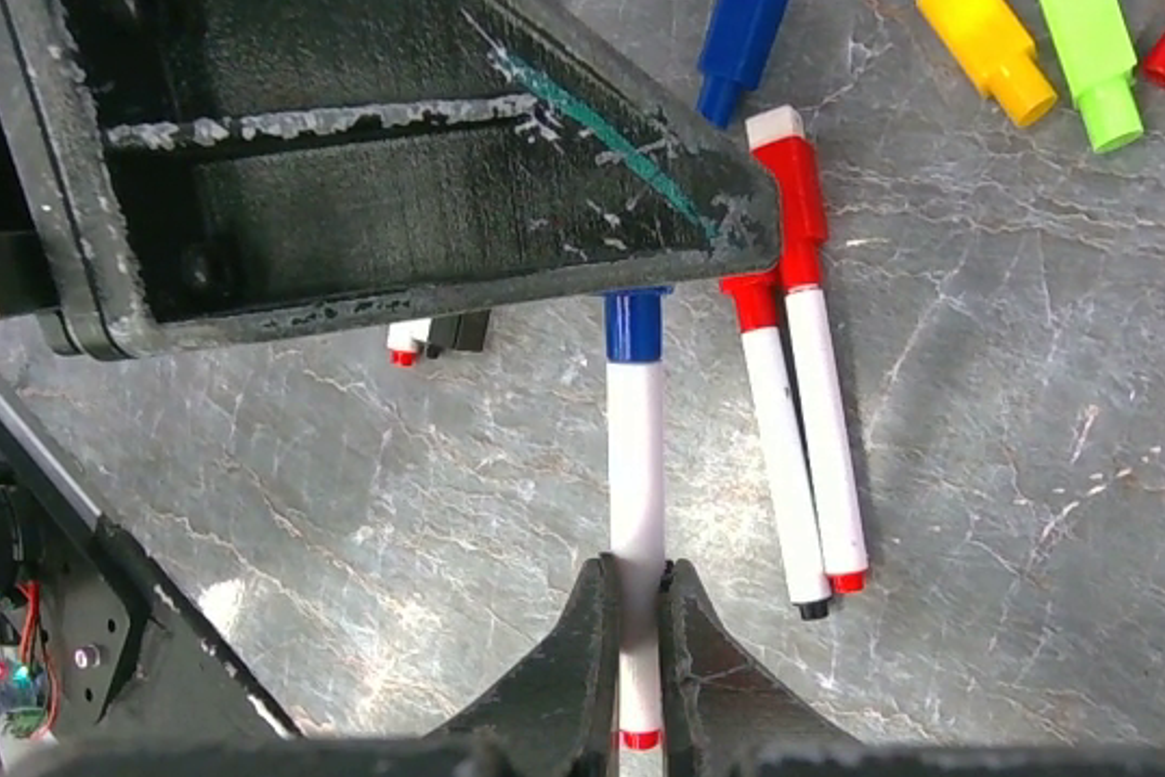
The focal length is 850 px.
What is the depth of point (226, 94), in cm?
10.2
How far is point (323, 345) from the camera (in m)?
0.29
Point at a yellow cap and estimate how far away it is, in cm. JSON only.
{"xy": [964, 7], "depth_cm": 17.1}
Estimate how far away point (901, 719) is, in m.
0.20
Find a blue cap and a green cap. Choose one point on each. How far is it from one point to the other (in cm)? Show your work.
Blue cap: at (748, 14), depth ≈ 19.3 cm
Green cap: at (1079, 3), depth ≈ 16.0 cm
Difference in the image plane ≈ 6.2 cm
Depth difference = 19.3 − 16.0 = 3.3 cm
Distance = √(difference in the image plane² + depth difference²) = √(6.2² + 3.3²) = 7.0 cm
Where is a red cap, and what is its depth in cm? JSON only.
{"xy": [752, 293], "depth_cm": 20.0}
